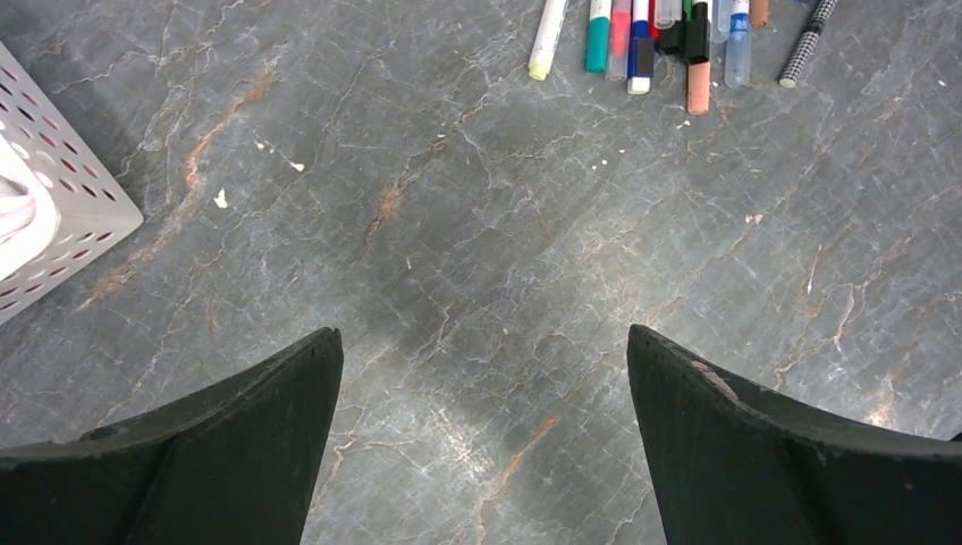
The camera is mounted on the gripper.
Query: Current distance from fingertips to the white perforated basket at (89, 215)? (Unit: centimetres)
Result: 20.3 cm
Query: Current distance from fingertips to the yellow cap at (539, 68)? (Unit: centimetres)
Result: 20.3 cm
